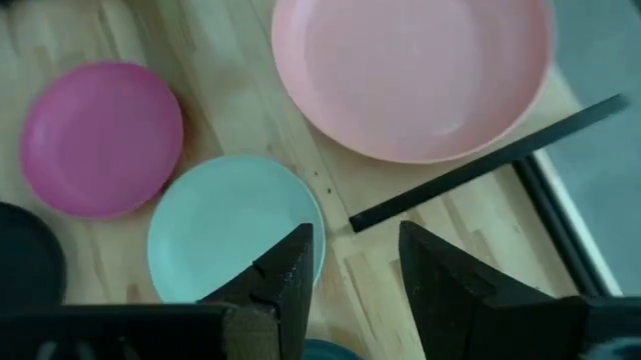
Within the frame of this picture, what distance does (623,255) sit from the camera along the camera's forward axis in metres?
0.36

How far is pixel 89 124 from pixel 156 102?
3.68 inches

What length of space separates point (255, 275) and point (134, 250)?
0.38 meters

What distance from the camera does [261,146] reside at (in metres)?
0.40

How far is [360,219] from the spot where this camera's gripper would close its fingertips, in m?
0.27

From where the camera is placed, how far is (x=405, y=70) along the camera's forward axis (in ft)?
0.80

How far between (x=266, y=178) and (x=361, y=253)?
139mm

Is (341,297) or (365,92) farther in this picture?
(341,297)

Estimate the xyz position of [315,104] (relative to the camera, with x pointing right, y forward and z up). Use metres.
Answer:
(-0.008, 0.229, 0.053)

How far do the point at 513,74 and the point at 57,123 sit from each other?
50.0cm

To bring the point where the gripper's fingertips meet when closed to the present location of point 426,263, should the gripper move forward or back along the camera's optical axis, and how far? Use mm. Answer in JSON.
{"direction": "back", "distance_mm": 28}

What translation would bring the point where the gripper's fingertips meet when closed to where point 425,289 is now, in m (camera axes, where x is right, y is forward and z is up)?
(0.015, -0.026, -0.009)

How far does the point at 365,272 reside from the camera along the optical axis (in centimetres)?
37.0

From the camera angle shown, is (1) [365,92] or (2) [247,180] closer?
(1) [365,92]

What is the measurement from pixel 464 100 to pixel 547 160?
0.22 meters

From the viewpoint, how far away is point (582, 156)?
0.39 meters

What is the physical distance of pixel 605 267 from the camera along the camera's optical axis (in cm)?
36.0

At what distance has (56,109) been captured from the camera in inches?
15.75

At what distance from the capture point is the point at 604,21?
424 millimetres

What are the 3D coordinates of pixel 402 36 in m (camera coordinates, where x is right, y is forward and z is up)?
(0.057, 0.246, 0.109)

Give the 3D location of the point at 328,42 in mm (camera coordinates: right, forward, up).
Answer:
(1, 246, 105)

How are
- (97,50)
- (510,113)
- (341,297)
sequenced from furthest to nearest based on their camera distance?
1. (97,50)
2. (341,297)
3. (510,113)

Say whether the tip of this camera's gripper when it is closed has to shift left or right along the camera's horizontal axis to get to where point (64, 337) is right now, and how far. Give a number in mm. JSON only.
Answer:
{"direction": "left", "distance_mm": 40}

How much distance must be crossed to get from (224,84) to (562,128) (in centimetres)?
42.3

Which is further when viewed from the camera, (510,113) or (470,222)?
(470,222)

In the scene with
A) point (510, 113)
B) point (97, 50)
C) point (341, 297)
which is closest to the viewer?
point (510, 113)

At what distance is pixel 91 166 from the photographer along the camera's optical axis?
40.0cm
